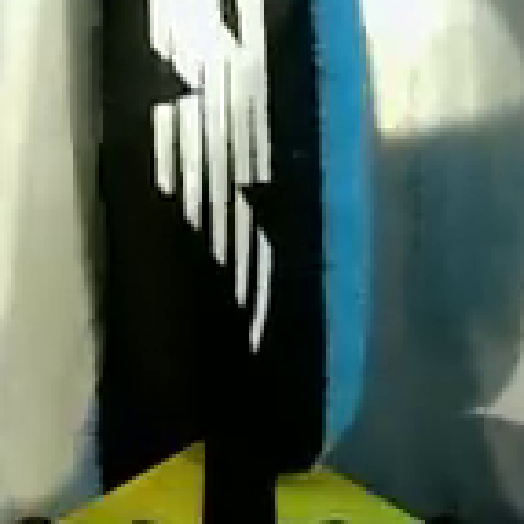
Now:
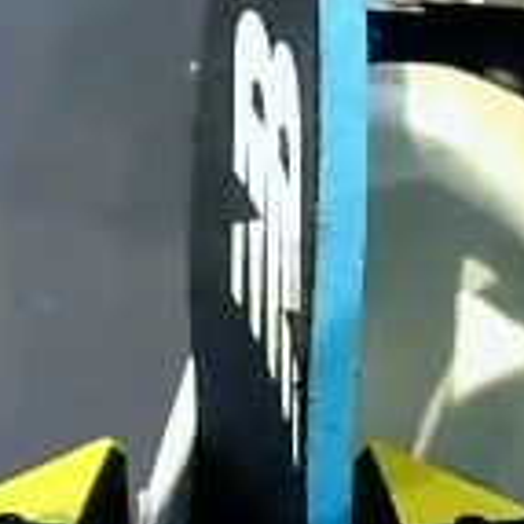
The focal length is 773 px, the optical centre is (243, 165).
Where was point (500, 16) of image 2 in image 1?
out of view
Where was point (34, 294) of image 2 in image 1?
out of view
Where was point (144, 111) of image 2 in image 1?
out of view
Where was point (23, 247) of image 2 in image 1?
out of view
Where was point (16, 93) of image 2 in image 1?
out of view
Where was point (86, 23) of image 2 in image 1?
out of view
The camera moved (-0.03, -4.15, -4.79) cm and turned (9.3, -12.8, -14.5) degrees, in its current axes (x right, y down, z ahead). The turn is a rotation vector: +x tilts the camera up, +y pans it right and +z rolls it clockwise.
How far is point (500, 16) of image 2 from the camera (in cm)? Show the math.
In image 1: out of view, so can't triangulate
Depth ≈ 16.6 cm
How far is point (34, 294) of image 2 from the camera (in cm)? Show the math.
In image 1: out of view, so can't triangulate
Depth ≈ 26.3 cm
